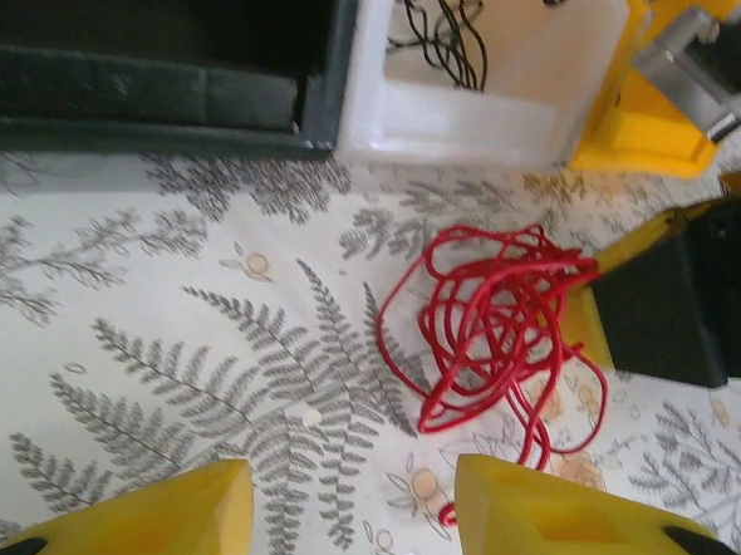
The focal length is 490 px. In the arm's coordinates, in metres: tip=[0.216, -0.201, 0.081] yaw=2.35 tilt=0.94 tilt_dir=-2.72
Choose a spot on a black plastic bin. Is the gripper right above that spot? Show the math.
Black plastic bin: pixel (101, 75)
Spot straight below the gripper: (257, 493)
Error right in the picture ≈ -0.062 m
Error up in the picture ≈ 0.104 m
Picture right, in the arm's axes = (cos(yaw), sin(yaw)) = (cos(2.35), sin(2.35)) = (-0.703, 0.711)
Picture up, in the arm's axes = (-sin(yaw), cos(yaw)) = (-0.711, -0.703)
Move = error right × picture right + error up × picture up = -0.062 × (-0.703, 0.711) + 0.104 × (-0.711, -0.703) = (-0.030, -0.117) m
Goal = tip + move = (0.216, -0.201) + (-0.030, -0.117) = (0.186, -0.318) m
Distance to move = √((-0.030)² + (-0.117)²) = 0.121 m
Lined up (within 0.02 m)? 0.121 ≥ 0.02, so no
